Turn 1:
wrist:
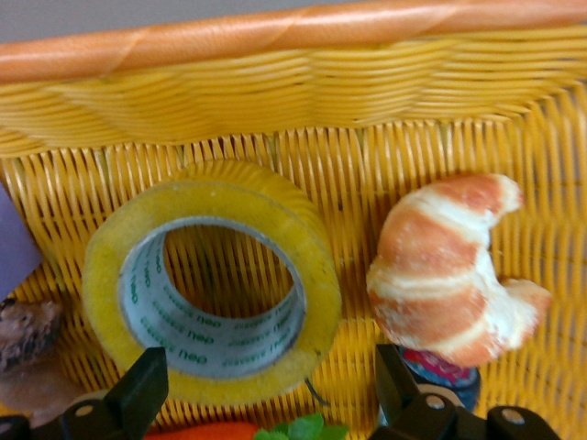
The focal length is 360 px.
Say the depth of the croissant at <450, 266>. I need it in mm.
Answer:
150
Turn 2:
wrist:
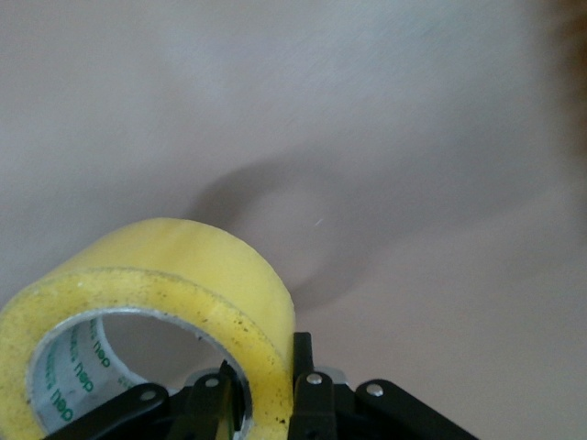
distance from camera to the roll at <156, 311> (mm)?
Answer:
113
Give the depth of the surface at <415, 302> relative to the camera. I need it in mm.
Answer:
272
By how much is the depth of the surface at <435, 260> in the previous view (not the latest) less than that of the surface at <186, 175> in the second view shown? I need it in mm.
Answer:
81
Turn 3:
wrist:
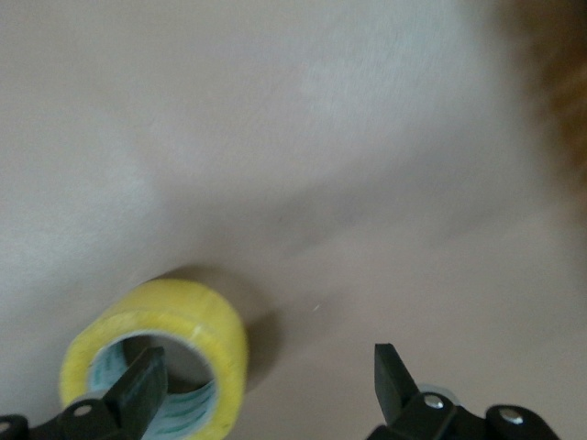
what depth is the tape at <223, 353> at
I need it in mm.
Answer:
210
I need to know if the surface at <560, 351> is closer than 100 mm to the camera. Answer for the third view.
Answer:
No
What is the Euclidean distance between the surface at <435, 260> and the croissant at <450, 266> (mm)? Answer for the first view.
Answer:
7
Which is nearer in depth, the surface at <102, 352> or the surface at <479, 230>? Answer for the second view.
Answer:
surface at <102, 352>
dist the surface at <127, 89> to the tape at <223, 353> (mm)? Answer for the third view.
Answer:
177
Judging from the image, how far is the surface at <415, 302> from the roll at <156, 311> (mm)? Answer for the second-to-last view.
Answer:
213
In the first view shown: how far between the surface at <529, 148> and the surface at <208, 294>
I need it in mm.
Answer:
180
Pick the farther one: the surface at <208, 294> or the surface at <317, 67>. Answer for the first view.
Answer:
surface at <208, 294>
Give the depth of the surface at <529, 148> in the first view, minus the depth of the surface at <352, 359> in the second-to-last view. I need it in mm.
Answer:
-113
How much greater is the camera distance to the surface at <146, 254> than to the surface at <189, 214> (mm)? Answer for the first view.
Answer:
39
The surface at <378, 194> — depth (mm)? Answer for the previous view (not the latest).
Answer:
249
